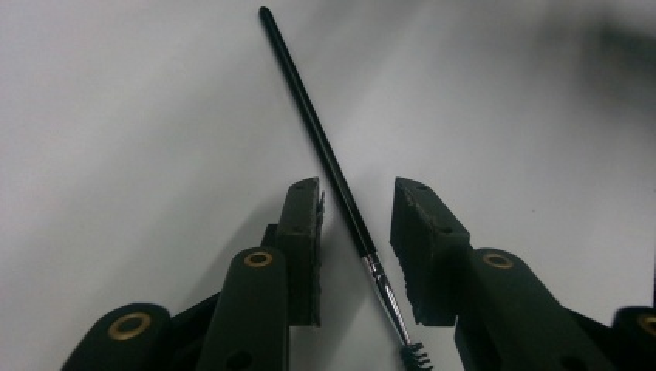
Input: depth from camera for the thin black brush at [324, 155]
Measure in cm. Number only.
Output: 12.4
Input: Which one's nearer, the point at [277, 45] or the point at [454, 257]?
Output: point at [454, 257]
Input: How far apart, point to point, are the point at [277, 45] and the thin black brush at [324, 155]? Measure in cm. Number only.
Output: 5.3
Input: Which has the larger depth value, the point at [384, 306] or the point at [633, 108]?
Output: point at [633, 108]
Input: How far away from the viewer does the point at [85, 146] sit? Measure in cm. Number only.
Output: 11.5
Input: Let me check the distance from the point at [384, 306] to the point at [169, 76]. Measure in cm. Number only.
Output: 11.6
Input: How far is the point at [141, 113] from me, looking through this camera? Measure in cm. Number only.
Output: 12.2
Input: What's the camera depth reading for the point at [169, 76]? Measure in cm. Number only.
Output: 13.0
